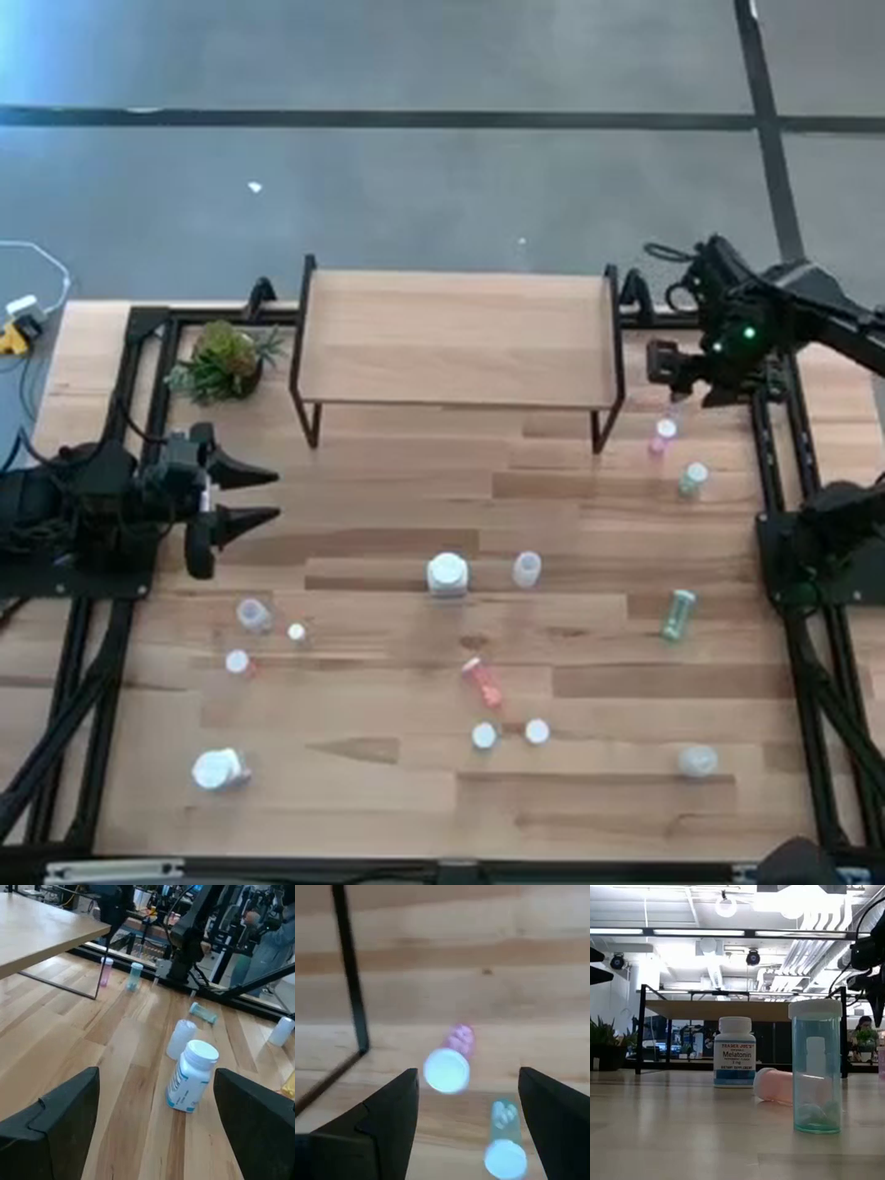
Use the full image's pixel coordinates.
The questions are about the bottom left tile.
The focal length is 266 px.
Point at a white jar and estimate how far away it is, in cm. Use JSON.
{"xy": [189, 1075], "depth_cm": 30.8}
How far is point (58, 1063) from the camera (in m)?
0.351
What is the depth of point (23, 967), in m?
0.233
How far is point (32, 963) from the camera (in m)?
0.245
